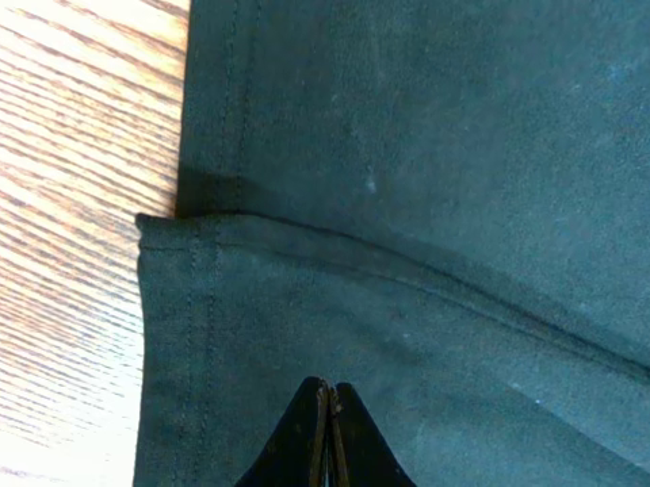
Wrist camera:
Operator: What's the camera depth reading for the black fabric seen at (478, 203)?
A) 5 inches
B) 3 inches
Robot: A) 5 inches
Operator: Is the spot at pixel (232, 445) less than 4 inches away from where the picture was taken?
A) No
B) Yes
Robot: A) No
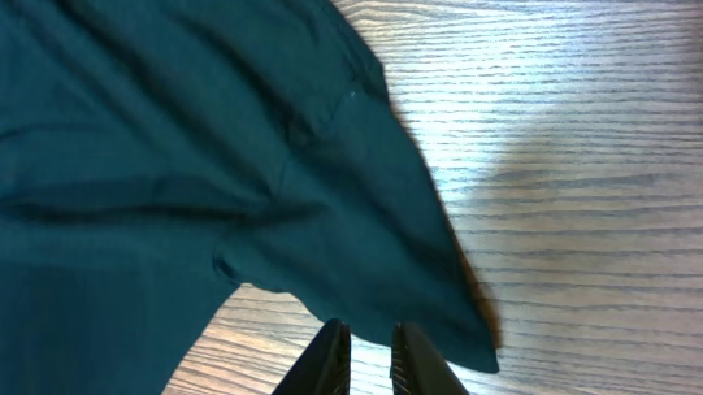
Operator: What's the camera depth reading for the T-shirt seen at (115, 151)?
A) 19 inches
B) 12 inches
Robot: B) 12 inches
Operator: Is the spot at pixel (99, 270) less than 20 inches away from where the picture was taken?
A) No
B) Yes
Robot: B) Yes
